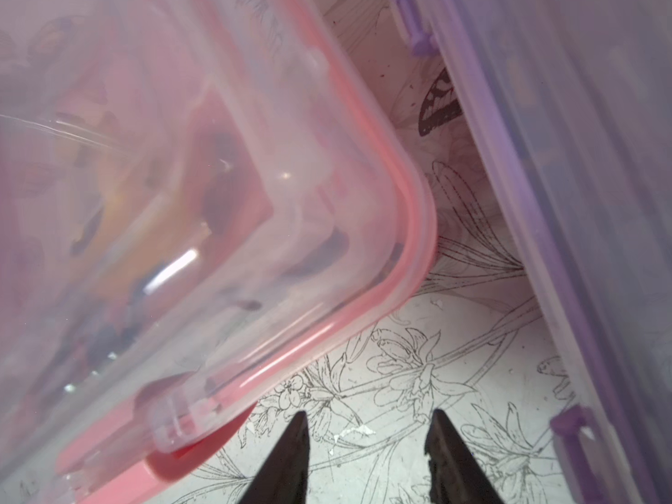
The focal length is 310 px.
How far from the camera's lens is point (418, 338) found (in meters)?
0.148

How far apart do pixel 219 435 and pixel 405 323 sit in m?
0.090

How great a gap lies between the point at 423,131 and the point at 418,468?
155 millimetres

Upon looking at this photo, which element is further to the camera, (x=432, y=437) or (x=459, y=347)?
(x=459, y=347)

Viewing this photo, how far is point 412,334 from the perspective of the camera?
149 millimetres

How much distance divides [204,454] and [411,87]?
0.574 ft

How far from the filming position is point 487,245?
5.35 inches

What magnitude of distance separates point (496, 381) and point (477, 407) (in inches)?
0.56

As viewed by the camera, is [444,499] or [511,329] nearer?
[444,499]

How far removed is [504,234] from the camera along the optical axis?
0.133m

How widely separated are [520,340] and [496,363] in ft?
0.047

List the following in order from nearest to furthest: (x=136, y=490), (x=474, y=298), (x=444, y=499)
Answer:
(x=444, y=499) → (x=136, y=490) → (x=474, y=298)

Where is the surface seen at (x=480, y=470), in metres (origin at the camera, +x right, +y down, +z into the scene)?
(0.034, 0.047, 0.067)

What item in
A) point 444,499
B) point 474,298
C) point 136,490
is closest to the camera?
point 444,499

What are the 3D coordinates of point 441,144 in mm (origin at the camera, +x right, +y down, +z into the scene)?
(53, -50, 148)

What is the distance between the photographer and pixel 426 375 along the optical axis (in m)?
0.145

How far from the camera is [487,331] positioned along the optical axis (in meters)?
0.134

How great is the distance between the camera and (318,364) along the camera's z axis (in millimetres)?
171

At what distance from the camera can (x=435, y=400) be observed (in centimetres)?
14.2

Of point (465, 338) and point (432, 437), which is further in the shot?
point (465, 338)

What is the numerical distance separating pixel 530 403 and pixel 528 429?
0.034ft

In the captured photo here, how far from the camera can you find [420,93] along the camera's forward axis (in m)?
0.153

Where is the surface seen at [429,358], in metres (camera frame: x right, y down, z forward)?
(0.046, 0.049, 0.145)
